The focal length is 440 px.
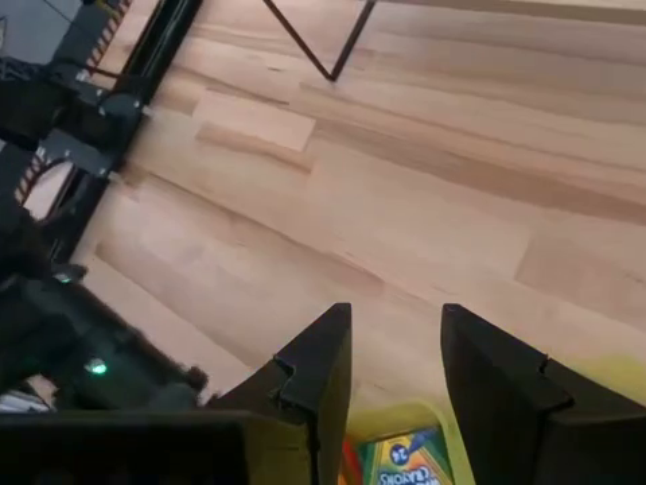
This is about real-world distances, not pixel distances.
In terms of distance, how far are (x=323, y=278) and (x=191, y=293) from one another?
0.179 meters

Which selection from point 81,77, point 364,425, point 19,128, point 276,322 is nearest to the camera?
point 364,425

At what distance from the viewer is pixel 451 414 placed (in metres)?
0.341

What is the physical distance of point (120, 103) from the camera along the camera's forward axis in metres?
0.659

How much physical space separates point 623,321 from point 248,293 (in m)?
0.353

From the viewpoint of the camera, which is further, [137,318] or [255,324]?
[137,318]

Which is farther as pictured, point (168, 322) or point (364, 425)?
point (168, 322)

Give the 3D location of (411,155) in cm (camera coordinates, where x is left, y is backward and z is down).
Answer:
(-8.9, -43.2, -8.7)

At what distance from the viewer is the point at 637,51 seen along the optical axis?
35.0 centimetres

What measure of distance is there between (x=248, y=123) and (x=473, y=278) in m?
0.347

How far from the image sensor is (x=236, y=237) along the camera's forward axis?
517 mm

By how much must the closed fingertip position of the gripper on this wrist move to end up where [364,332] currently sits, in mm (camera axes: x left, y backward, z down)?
(-19, -296, 63)

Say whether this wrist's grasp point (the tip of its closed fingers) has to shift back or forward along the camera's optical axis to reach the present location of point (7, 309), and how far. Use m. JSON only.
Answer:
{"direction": "forward", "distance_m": 0.158}

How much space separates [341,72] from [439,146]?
0.544 feet

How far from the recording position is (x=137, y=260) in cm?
59.3

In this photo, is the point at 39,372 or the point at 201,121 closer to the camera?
the point at 39,372

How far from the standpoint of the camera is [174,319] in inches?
20.85

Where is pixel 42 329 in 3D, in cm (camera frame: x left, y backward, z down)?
(16.4, -26.9, 5.1)

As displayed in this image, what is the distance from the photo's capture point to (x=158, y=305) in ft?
1.808

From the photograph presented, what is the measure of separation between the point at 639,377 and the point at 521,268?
113 mm

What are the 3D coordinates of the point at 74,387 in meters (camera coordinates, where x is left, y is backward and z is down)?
(0.148, -0.272, 0.087)

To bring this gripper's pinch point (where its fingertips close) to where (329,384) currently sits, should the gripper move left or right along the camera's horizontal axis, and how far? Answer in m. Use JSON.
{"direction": "left", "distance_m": 0.019}

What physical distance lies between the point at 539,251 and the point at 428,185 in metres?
0.119

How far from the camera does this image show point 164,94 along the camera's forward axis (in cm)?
67.0

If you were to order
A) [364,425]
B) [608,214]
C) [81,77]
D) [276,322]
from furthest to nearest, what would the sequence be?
[81,77]
[276,322]
[364,425]
[608,214]

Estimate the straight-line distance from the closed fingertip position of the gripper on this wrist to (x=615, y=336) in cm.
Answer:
28.0

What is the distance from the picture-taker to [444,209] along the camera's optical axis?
15.64 inches
